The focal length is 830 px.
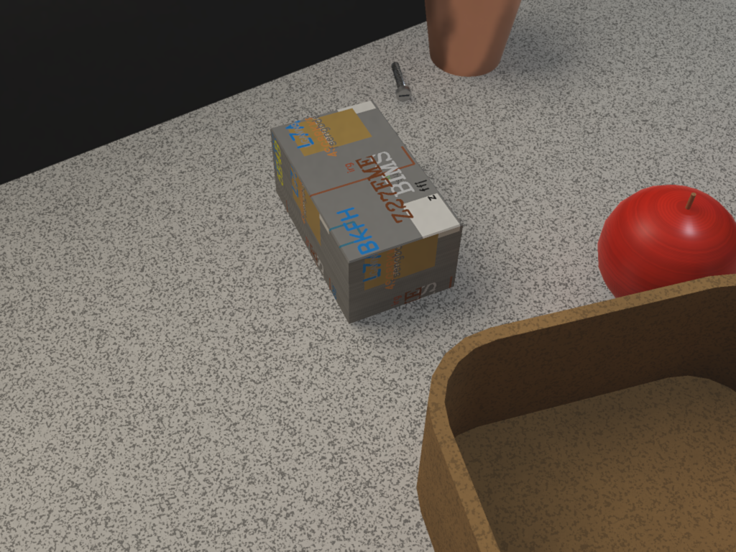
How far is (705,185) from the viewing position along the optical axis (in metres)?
0.55

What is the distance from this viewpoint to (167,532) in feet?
1.29

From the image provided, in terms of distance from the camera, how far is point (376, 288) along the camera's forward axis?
0.46 meters

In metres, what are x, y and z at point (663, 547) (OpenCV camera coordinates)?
(0.138, 0.127, 0.391)

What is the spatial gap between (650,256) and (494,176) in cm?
14.7

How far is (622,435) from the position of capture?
0.43m

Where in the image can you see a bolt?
[402, 88]

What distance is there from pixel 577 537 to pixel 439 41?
1.203ft

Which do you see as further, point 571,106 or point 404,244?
point 571,106

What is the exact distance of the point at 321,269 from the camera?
1.619ft

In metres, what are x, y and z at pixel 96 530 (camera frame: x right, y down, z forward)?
(-0.128, 0.120, 0.395)

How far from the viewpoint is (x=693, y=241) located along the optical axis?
43.0 cm

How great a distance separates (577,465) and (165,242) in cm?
27.3

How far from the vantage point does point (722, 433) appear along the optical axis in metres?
0.43

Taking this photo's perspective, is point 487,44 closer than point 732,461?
No

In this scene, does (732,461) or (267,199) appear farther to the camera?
(267,199)

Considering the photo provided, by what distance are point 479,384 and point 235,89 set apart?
473 mm

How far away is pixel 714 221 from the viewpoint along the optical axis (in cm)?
43.6
